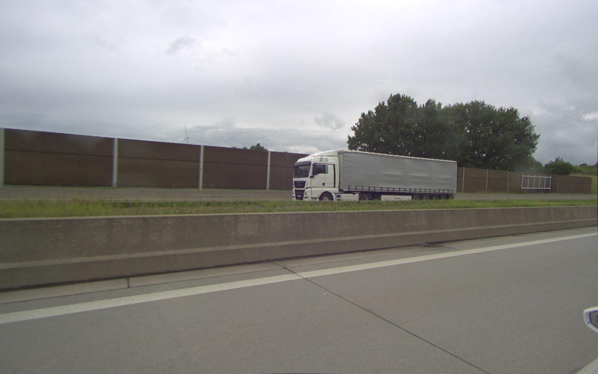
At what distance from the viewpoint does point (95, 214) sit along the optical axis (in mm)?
5011

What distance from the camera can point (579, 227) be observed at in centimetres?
1308

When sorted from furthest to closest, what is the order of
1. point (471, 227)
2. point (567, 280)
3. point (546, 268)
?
point (471, 227), point (546, 268), point (567, 280)

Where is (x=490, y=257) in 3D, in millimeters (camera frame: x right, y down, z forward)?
(4184, 1453, 6793)

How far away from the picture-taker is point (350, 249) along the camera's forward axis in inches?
296

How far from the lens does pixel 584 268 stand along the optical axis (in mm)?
5969

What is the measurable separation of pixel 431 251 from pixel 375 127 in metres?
43.6

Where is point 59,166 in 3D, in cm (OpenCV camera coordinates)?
(-1606, -147, 2033)

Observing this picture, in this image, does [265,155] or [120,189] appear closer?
[120,189]

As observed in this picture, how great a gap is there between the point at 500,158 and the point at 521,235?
53.0 m

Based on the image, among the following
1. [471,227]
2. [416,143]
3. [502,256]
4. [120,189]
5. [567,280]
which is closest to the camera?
[567,280]

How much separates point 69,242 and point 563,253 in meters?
10.3

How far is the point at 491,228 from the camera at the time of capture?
1093cm

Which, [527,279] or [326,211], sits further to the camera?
[326,211]

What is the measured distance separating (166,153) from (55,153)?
675 centimetres

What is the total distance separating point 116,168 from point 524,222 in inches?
962

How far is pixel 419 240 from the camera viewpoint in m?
8.88

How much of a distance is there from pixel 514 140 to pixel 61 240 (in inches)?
2697

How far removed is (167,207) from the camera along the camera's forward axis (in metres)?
6.13

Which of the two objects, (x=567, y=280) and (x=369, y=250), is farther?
(x=369, y=250)

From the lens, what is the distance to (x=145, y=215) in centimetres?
537

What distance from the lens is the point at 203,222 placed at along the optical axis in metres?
5.84

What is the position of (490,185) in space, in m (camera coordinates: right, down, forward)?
(29.13, -0.57, 47.28)
